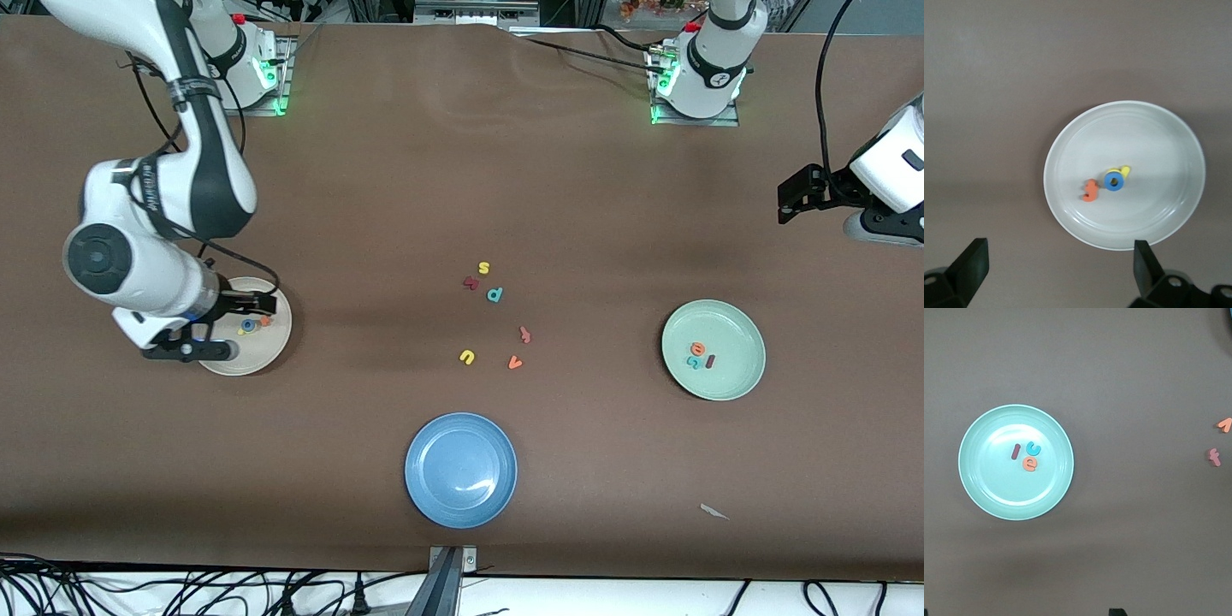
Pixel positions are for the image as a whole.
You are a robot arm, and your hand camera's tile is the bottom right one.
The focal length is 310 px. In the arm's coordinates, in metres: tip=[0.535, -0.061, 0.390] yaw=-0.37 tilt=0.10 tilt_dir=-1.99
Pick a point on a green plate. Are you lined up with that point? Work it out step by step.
Green plate: at (993, 476)
Going straight down, the gripper lands at: (1034, 495)
Offset right in the image ≈ -0.072 m
Offset up in the image ≈ 0.035 m
Image right, in the arm's axes = (cos(yaw), sin(yaw)) = (cos(-0.37), sin(-0.37)) = (0.932, -0.362)
Image up, in the arm's axes = (-sin(yaw), cos(yaw)) = (0.362, 0.932)
Move = offset right × image right + offset up × image up = -0.072 × (0.932, -0.362) + 0.035 × (0.362, 0.932) = (-0.054, 0.059) m
New position = tip + move = (0.535, -0.061) + (-0.054, 0.059) = (0.481, -0.002) m
Distance to move = √((-0.054)² + 0.059²) = 0.080 m
Lined up (within 0.02 m)? 0.080 ≥ 0.02, so no
